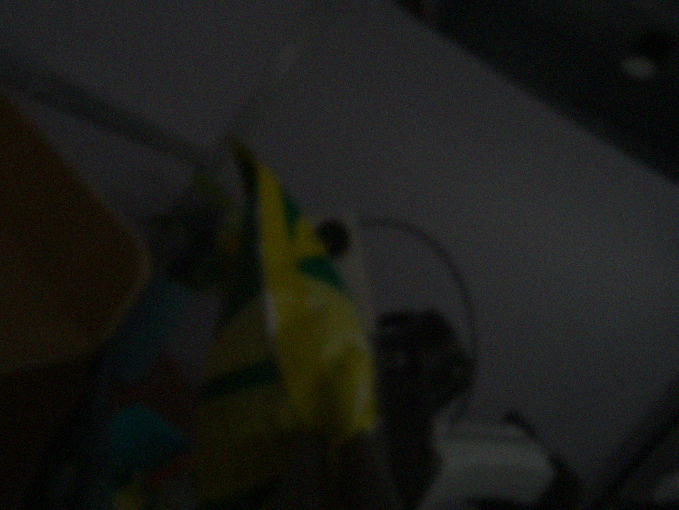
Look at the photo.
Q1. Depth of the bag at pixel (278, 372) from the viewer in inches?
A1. 3.2

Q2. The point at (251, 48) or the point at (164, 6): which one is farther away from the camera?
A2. point at (251, 48)

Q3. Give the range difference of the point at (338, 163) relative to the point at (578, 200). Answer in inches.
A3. 4.9

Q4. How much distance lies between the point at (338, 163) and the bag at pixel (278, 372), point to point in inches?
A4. 32.7

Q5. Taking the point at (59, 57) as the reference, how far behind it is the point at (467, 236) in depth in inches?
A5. 11.1

